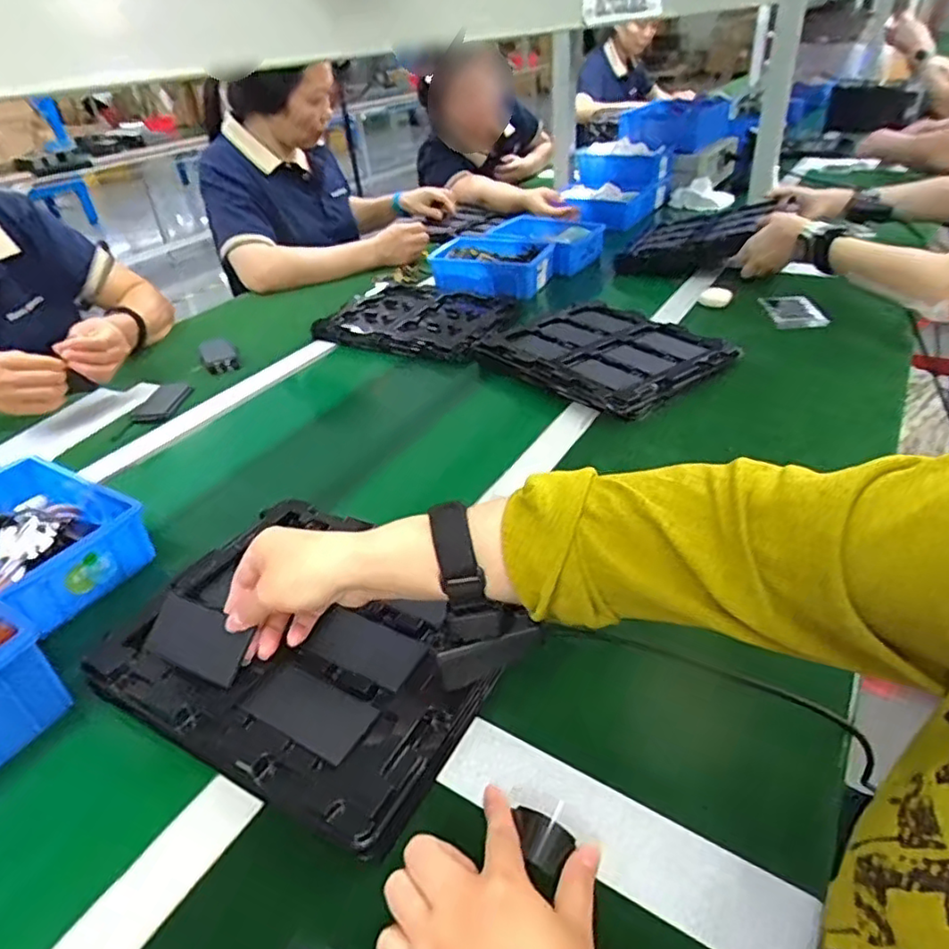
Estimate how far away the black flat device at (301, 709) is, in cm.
42.2
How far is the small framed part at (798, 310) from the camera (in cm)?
94.5
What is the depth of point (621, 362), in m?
0.833
